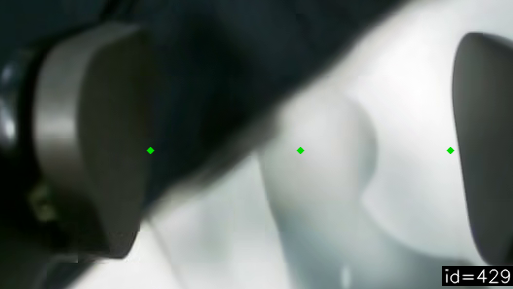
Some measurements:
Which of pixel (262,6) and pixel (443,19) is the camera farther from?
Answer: pixel (262,6)
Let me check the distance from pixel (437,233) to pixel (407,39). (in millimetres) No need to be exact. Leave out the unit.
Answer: 49
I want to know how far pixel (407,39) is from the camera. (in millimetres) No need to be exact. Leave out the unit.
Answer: 129
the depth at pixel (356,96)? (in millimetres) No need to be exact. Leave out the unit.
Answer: 138
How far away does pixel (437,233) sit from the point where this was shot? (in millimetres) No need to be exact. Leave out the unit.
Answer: 131
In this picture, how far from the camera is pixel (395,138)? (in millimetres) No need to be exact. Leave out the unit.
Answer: 134
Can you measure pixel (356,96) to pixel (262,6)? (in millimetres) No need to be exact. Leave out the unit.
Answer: 38
